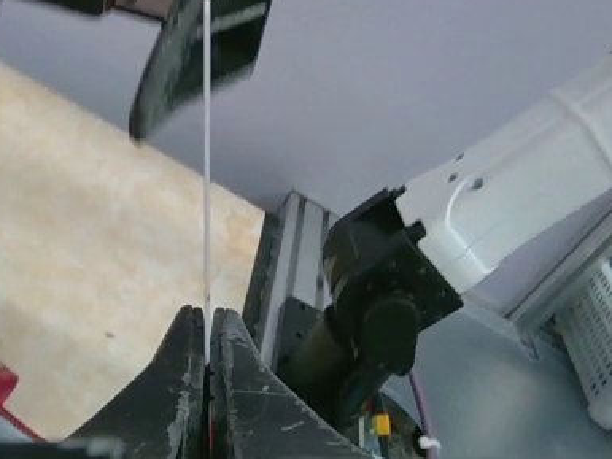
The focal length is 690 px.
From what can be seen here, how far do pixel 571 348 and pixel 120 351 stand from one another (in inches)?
21.84

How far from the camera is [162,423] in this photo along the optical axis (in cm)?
8.2

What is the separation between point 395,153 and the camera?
75.7 cm

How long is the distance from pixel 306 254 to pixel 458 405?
19.3 cm

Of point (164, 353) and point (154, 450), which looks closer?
point (154, 450)

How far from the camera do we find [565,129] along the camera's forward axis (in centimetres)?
39.9

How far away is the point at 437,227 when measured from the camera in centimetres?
41.3

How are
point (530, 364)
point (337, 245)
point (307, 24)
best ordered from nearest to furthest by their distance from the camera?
point (337, 245) → point (307, 24) → point (530, 364)

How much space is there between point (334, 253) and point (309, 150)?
0.318 m

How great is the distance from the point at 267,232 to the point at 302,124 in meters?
0.133

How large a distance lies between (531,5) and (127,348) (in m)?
0.501

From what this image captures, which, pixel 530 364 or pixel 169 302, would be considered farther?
pixel 530 364

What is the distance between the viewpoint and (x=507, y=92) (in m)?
0.726

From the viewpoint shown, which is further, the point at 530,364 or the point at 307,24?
the point at 530,364

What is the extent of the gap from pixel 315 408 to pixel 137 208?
230mm

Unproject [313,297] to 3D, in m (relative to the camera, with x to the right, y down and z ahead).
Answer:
(0.005, 0.061, 0.621)

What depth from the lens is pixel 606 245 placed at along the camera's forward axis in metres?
0.766

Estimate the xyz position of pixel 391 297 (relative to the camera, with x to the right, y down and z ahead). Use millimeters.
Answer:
(49, 40, 417)

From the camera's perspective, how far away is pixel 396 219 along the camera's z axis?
1.470ft

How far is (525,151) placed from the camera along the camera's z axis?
408 mm

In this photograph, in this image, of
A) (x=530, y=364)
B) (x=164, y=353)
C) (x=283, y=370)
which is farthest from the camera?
(x=530, y=364)

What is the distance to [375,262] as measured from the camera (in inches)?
16.40

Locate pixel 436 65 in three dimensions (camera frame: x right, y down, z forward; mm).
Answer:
(127, -164, 713)
